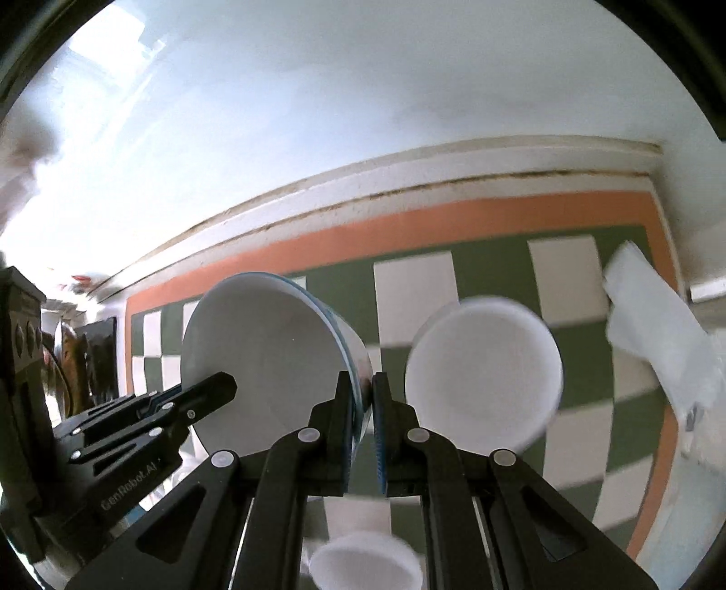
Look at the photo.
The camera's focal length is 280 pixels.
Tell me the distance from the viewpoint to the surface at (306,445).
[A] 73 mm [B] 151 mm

[A] 73 mm

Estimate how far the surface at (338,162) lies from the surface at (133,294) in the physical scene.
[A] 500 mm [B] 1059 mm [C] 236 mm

[A] 500 mm

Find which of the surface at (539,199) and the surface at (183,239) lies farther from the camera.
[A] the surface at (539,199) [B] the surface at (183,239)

[B] the surface at (183,239)

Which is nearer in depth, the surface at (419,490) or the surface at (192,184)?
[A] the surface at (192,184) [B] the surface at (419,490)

[B] the surface at (419,490)

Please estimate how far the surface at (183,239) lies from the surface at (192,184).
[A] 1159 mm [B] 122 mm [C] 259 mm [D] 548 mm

[B] 122 mm

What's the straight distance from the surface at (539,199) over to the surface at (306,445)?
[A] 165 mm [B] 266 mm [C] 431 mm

[B] 266 mm

